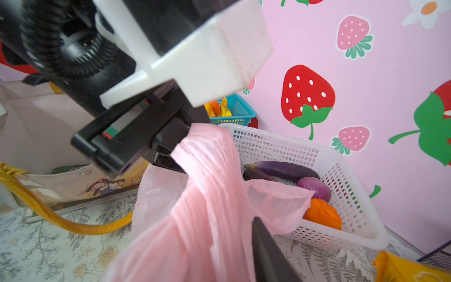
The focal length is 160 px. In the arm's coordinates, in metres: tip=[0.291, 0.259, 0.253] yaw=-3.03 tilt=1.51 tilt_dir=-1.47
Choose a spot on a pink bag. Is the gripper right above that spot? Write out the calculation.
Pink bag: at (196, 246)
Spot straight below the gripper: (221, 227)
Error right in the picture ≈ -0.014 m
Error up in the picture ≈ -0.018 m
Picture right, in the arm's axes = (cos(yaw), sin(yaw)) = (cos(-3.03), sin(-3.03)) = (-0.994, -0.111)
Picture up, in the arm's axes = (-sin(yaw), cos(yaw)) = (0.111, -0.994)
Move = error right × picture right + error up × picture up = -0.014 × (-0.994, -0.111) + (-0.018) × (0.111, -0.994) = (0.012, 0.019) m
Goal = tip + move = (0.291, 0.259) + (0.012, 0.019) = (0.303, 0.278) m
Length of the move = √(0.012² + 0.019²) = 0.022 m
Lined up (within 0.02 m)? 0.022 ≥ 0.02, so no
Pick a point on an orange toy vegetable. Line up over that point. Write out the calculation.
Orange toy vegetable: at (321, 213)
Spot straight below the gripper: (221, 227)
Error right in the picture ≈ 0.230 m
Error up in the picture ≈ 0.144 m
Picture right, in the arm's axes = (cos(yaw), sin(yaw)) = (cos(-3.03), sin(-3.03)) = (-0.994, -0.111)
Picture up, in the arm's axes = (-sin(yaw), cos(yaw)) = (0.111, -0.994)
Move = error right × picture right + error up × picture up = 0.230 × (-0.994, -0.111) + 0.144 × (0.111, -0.994) = (-0.213, -0.169) m
Goal = tip + move = (0.291, 0.259) + (-0.213, -0.169) = (0.078, 0.090) m
Length of the move = √((-0.213)² + (-0.169)²) = 0.272 m
Lined up to begin with (within 0.02 m)? 0.272 ≥ 0.02, so no
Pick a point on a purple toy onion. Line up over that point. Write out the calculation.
Purple toy onion: at (310, 183)
Spot straight below the gripper: (221, 227)
Error right in the picture ≈ 0.240 m
Error up in the picture ≈ 0.217 m
Picture right, in the arm's axes = (cos(yaw), sin(yaw)) = (cos(-3.03), sin(-3.03)) = (-0.994, -0.111)
Picture up, in the arm's axes = (-sin(yaw), cos(yaw)) = (0.111, -0.994)
Move = error right × picture right + error up × picture up = 0.240 × (-0.994, -0.111) + 0.217 × (0.111, -0.994) = (-0.214, -0.242) m
Goal = tip + move = (0.291, 0.259) + (-0.214, -0.242) = (0.077, 0.017) m
Length of the move = √((-0.214)² + (-0.242)²) = 0.323 m
Lined up to begin with (within 0.02 m)? 0.323 ≥ 0.02, so no
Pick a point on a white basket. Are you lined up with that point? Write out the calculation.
White basket: at (260, 145)
Spot straight below the gripper: (221, 227)
Error right in the picture ≈ 0.145 m
Error up in the picture ≈ 0.353 m
Picture right, in the arm's axes = (cos(yaw), sin(yaw)) = (cos(-3.03), sin(-3.03)) = (-0.994, -0.111)
Picture up, in the arm's axes = (-sin(yaw), cos(yaw)) = (0.111, -0.994)
Move = error right × picture right + error up × picture up = 0.145 × (-0.994, -0.111) + 0.353 × (0.111, -0.994) = (-0.105, -0.367) m
Goal = tip + move = (0.291, 0.259) + (-0.105, -0.367) = (0.186, -0.108) m
Length of the move = √((-0.105)² + (-0.367)²) = 0.382 m
Lined up (within 0.02 m)? 0.382 ≥ 0.02, so no
